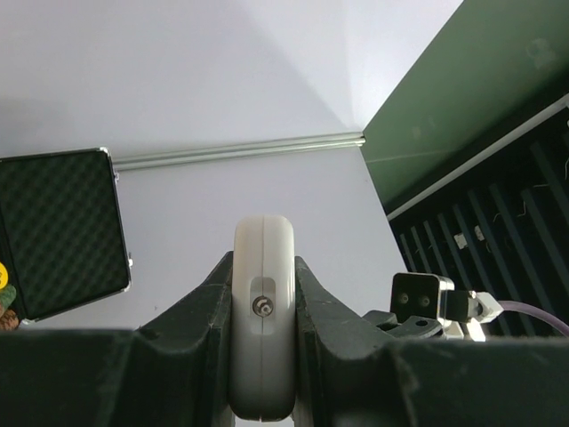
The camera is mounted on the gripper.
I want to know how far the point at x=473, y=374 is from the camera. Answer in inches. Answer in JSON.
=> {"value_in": 1.3}
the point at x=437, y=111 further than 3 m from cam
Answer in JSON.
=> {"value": false}
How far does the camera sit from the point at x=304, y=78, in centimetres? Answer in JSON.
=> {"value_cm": 86.7}
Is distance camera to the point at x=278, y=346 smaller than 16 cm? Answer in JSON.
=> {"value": true}
